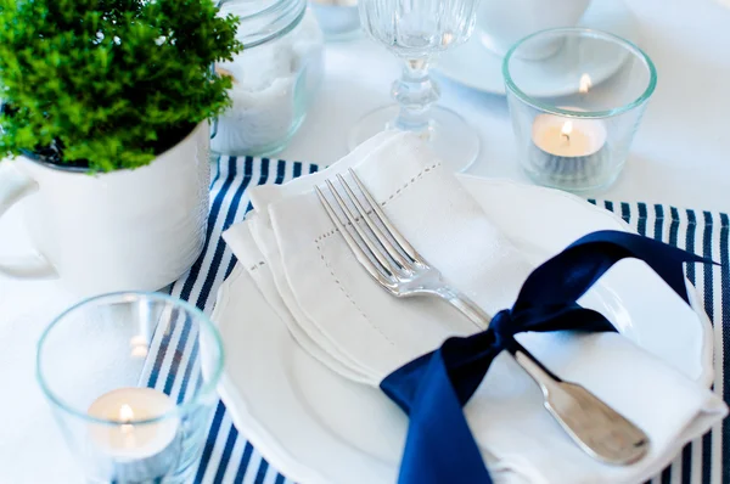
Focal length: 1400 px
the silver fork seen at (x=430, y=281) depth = 26 in
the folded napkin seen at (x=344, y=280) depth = 26 in
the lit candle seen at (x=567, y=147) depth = 30 in
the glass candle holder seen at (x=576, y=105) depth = 32 in
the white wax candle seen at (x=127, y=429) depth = 23 in
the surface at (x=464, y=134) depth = 32 in
